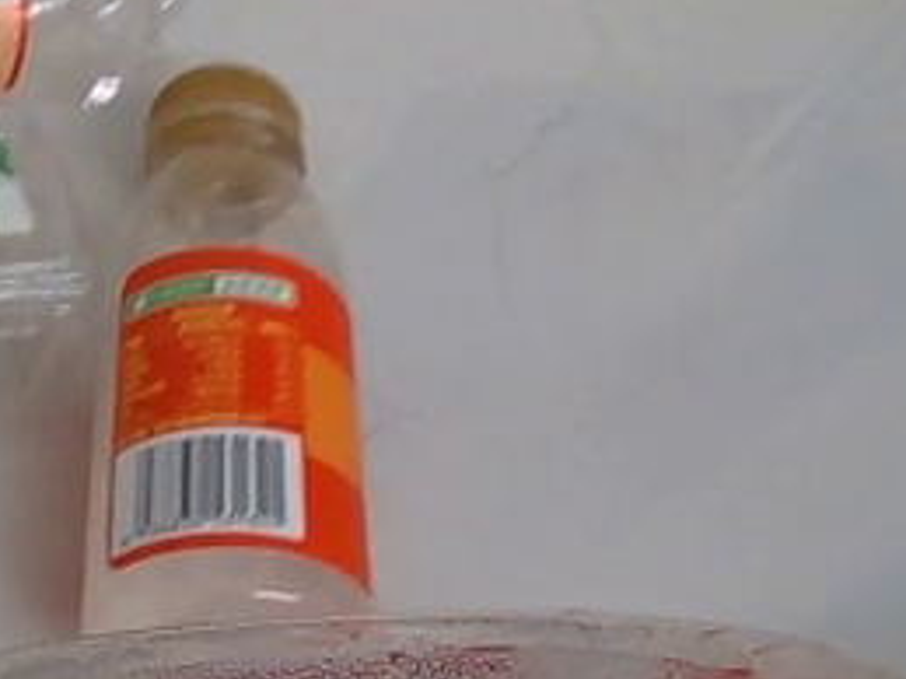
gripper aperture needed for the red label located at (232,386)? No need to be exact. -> ~48 mm
